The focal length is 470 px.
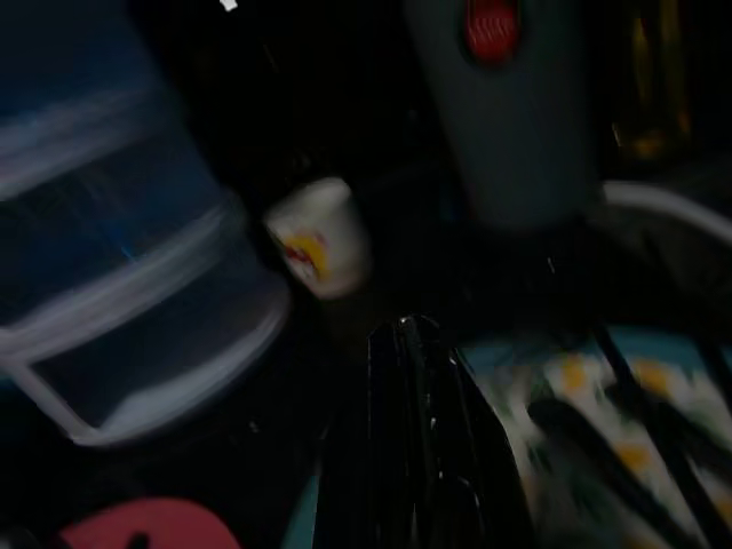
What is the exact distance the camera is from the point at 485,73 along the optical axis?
327mm

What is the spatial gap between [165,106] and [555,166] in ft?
0.978

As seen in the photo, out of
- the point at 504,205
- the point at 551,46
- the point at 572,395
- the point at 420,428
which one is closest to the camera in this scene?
the point at 420,428

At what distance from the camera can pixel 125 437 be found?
1.156 ft

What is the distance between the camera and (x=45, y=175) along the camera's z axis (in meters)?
0.285

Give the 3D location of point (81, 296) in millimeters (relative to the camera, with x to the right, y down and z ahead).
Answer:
(-202, 16, 323)

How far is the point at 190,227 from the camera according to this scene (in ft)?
1.192

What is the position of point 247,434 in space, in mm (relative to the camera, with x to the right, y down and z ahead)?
(-84, 110, 319)

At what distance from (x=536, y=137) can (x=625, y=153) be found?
5.94 inches

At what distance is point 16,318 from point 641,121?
0.535 meters

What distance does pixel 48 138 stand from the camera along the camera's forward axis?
27.9cm

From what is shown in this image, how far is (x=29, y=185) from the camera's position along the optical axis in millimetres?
282

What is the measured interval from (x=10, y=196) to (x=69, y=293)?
0.079 metres

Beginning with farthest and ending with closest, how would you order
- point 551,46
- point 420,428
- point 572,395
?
point 551,46 → point 572,395 → point 420,428

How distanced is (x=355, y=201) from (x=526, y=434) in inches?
10.56

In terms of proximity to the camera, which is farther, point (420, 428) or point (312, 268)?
point (312, 268)

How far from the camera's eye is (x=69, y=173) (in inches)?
12.50

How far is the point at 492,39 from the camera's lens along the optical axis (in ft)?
1.034

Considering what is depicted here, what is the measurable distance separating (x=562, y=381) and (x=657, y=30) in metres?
0.331

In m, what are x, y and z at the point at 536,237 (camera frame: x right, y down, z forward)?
(0.140, -0.031, 0.389)

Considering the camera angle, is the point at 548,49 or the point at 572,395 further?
the point at 548,49

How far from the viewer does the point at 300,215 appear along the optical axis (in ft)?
1.335

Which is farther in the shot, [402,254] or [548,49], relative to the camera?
[402,254]
